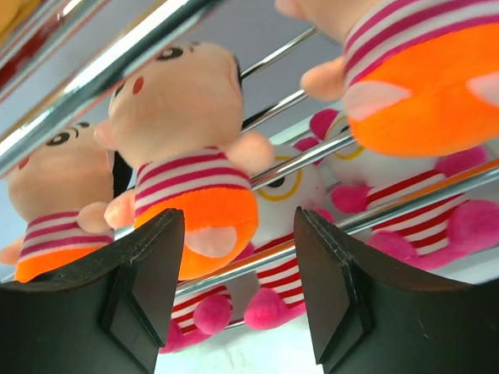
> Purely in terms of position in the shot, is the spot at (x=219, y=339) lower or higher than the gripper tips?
lower
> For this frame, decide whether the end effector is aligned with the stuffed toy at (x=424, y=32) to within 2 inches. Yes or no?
no
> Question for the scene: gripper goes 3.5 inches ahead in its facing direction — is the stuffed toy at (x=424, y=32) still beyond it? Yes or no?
no
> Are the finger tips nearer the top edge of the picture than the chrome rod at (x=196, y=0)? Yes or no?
no
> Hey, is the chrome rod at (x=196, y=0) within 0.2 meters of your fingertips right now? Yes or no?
yes
